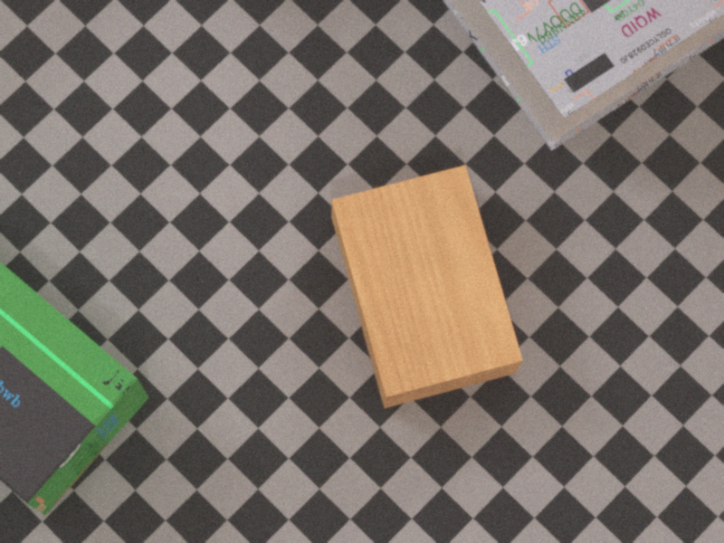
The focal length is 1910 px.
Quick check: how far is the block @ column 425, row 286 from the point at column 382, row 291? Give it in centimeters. 1.3 centimetres
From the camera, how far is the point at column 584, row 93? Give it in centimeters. 56.0 centimetres
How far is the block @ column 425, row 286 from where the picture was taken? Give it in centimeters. 55.9 centimetres
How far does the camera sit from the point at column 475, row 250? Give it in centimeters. 56.2 centimetres
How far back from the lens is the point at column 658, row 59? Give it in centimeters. 57.7 centimetres
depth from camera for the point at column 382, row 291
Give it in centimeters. 55.8 centimetres
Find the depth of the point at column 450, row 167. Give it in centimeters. 58.9 centimetres
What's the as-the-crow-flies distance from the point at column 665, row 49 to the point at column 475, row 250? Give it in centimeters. 8.2 centimetres
